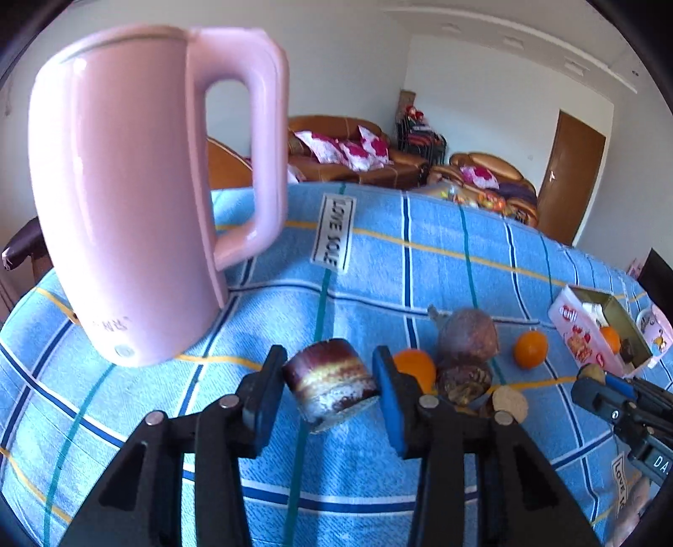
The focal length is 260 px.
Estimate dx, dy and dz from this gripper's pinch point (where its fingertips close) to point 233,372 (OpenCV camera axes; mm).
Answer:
(-59, 18, 16)

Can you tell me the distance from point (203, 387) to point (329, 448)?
0.086 meters

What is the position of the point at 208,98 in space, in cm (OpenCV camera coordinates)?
(-95.0, -149.7, 146.1)

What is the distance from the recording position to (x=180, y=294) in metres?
0.150

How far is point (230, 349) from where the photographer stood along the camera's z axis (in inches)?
6.42

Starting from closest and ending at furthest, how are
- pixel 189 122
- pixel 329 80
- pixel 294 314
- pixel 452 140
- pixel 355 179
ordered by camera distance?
1. pixel 189 122
2. pixel 294 314
3. pixel 355 179
4. pixel 329 80
5. pixel 452 140

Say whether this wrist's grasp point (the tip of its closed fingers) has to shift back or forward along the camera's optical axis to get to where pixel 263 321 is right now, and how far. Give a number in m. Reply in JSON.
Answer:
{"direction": "forward", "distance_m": 0.060}

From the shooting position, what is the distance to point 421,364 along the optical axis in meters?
0.146

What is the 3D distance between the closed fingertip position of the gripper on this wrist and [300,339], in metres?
0.051

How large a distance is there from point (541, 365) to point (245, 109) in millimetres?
2463

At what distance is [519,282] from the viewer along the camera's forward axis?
0.260 m

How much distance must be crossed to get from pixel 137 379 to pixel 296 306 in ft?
0.444

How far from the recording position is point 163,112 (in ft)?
0.289

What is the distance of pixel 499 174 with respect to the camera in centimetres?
274.2

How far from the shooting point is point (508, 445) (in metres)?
0.050

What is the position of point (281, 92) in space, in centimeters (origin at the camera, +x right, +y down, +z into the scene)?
(-2.8, -11.3, 11.6)

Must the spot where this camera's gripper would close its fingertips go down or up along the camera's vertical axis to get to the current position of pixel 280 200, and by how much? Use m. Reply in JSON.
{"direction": "up", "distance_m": 0.093}

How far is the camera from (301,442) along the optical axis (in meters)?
0.121

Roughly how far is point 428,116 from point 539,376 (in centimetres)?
448.4

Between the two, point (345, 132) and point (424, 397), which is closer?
point (424, 397)

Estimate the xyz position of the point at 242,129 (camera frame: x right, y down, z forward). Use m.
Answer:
(-0.764, -1.401, 1.872)

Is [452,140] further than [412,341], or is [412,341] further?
[452,140]

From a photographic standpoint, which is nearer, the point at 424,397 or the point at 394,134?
the point at 424,397

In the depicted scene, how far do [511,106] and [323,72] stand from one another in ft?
9.321

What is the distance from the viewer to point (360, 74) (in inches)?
97.02

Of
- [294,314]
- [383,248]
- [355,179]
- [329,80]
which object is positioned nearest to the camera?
[294,314]

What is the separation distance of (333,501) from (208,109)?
7.546ft
